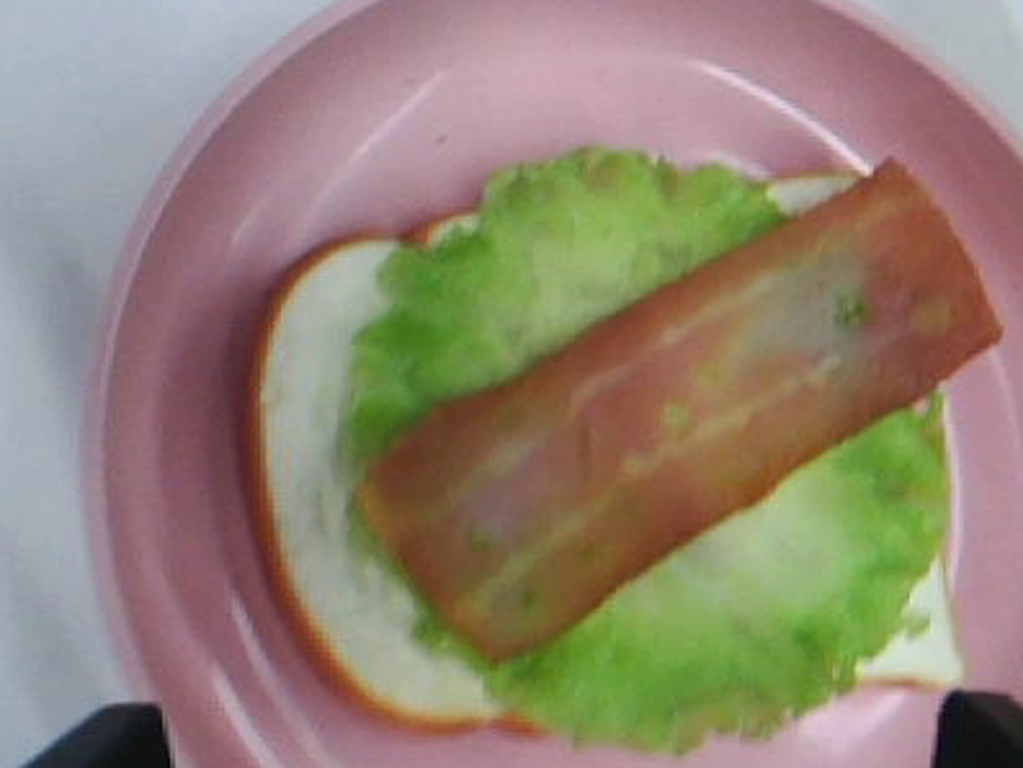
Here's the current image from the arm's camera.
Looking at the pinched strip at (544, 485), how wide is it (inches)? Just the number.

1.6

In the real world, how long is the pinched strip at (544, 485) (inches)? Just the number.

4.7

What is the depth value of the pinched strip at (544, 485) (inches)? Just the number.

8.5

